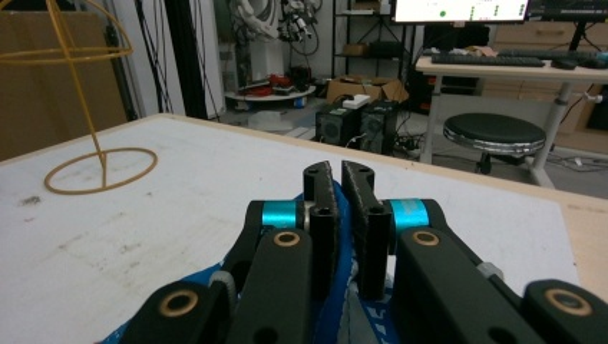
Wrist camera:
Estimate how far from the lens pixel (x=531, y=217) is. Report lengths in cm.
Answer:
Roughly 37 centimetres.
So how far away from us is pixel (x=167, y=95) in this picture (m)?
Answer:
Pixel (x=167, y=95) sits about 1.35 metres away.
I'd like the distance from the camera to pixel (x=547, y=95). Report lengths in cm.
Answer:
About 189 centimetres from the camera.
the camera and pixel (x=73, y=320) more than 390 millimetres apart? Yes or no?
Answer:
no
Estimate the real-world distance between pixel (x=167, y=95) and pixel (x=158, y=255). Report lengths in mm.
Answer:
Roughly 1192 millimetres.
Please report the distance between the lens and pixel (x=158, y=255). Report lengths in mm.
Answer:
Looks like 323 millimetres.
